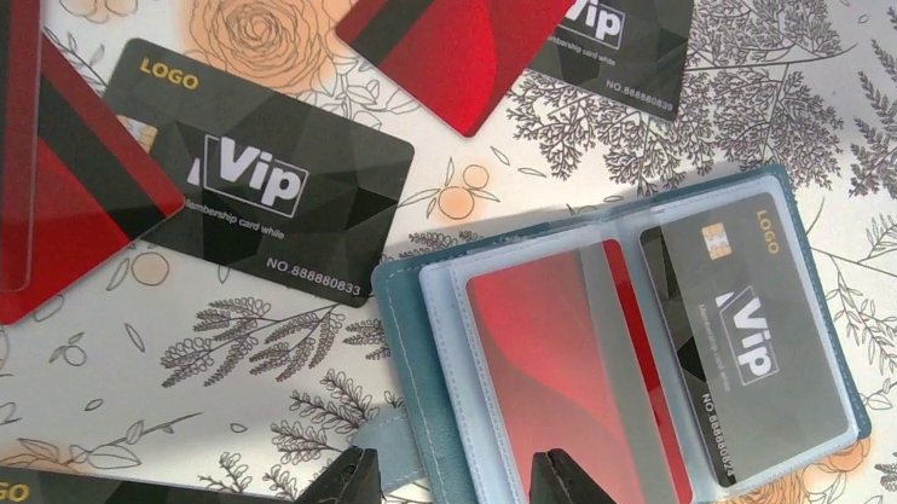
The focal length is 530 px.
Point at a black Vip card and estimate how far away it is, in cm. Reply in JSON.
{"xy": [287, 174], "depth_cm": 15.2}
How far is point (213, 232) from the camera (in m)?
0.14
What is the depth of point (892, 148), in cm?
21.5
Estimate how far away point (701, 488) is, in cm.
16.2
